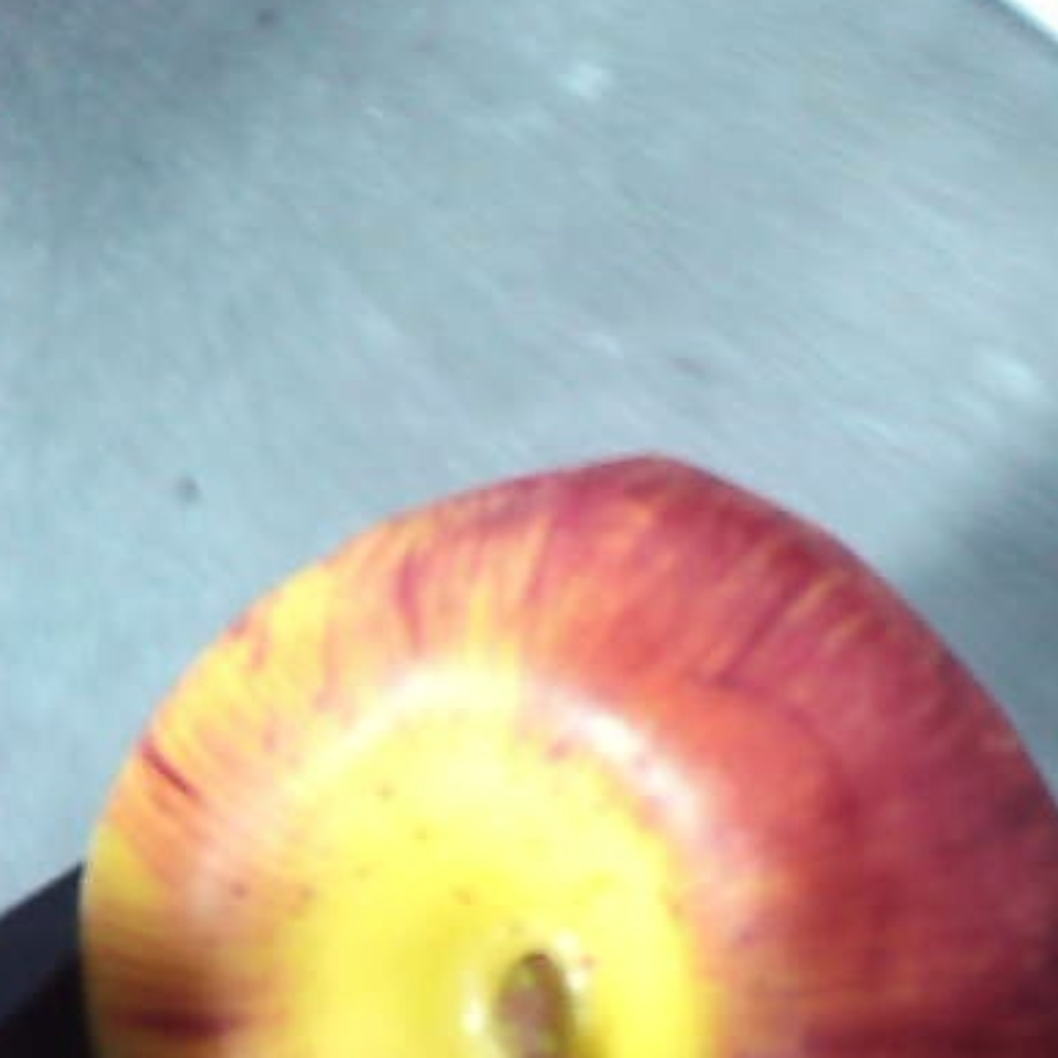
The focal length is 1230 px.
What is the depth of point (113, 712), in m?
0.281
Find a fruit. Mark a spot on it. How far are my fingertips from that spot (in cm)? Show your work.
Where the fingertips would meet: pixel (611, 803), depth ≈ 12.3 cm
Fruit: pixel (597, 837), depth ≈ 7.4 cm
Forward = object depth - fingertip depth = 7.4 - 12.3 = -4.9 cm
Right of the fingertips ≈ -0.1 cm
Down from the fingertips ≈ -1.0 cm
Total distance = √(forward² + right² + down²) = √((-4.9)² + (-0.1)² + (-1.0)²) = 5.0 cm
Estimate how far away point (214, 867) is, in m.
0.078
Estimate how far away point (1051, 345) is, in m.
0.266
